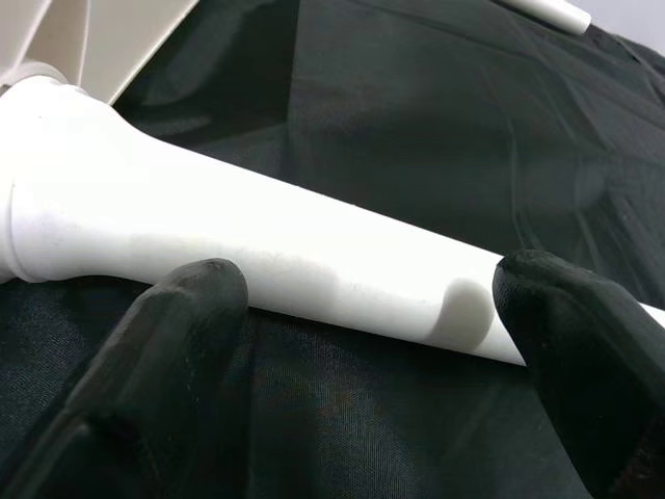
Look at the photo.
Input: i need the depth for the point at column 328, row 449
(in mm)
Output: approx. 111 millimeters
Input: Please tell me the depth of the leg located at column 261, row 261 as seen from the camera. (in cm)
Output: approx. 10.8 centimeters
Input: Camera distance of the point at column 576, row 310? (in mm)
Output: approx. 70 millimeters
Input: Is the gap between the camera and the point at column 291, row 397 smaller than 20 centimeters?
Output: yes
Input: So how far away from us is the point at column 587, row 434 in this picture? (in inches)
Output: approx. 2.7 inches
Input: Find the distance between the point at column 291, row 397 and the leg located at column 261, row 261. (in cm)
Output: approx. 3.9 centimeters
